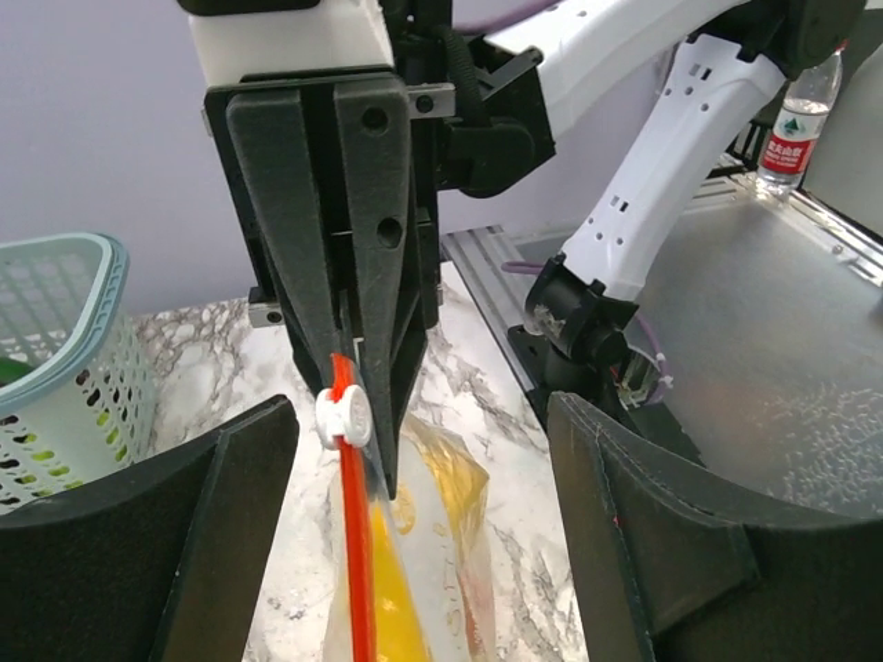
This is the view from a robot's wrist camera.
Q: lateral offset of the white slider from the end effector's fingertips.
1.9 centimetres to the left
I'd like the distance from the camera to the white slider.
13.9 centimetres
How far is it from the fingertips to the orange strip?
2.5 centimetres
